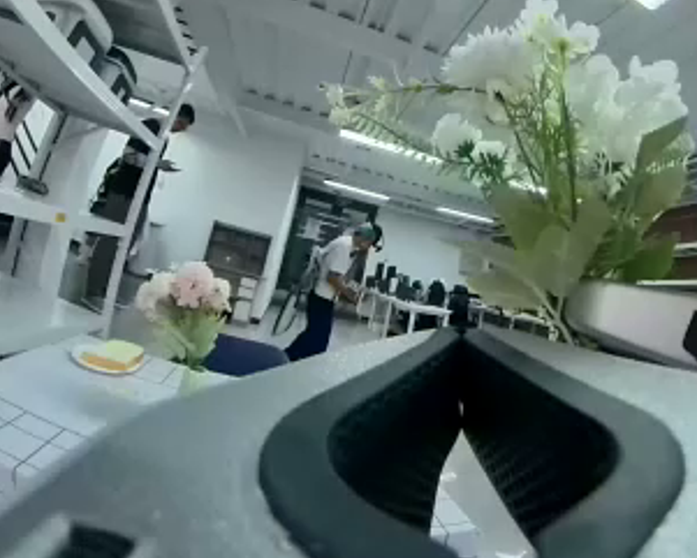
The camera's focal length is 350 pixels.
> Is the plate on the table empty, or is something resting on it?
The plate has a yellowish item resting on it.
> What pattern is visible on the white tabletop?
A grid of dark lines
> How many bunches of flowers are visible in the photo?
There are two bunches of flowers.
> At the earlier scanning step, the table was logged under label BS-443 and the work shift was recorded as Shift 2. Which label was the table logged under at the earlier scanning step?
The table was logged under label BS-443.
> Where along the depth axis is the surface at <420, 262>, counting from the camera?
16.5ft
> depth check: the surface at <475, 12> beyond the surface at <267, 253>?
no
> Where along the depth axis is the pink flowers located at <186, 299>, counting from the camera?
2.1ft
